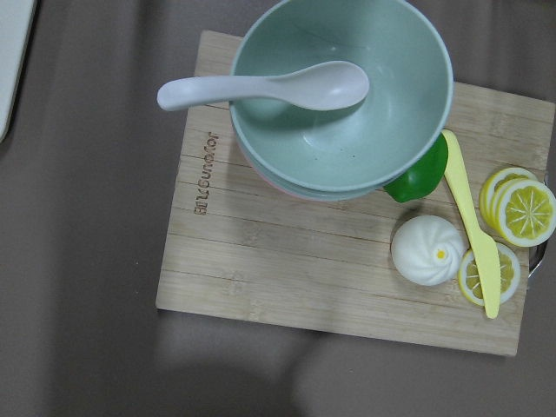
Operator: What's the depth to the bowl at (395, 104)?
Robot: 0.28 m, roughly.
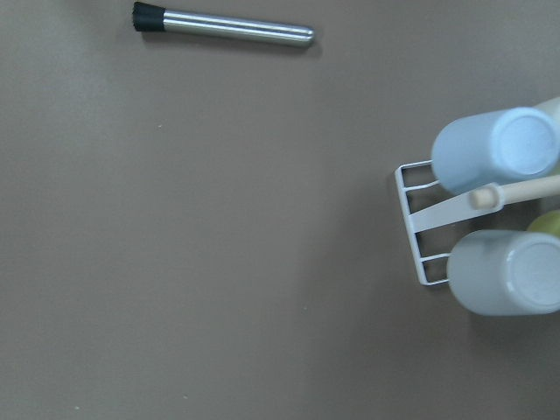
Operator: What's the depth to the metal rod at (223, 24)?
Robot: 0.46 m, roughly.
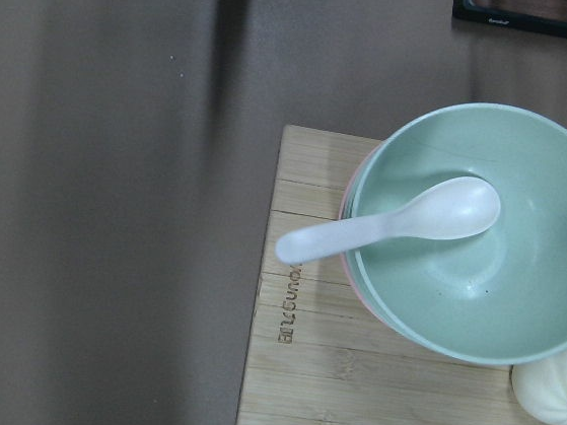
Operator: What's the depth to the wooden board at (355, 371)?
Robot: 0.34 m, roughly.
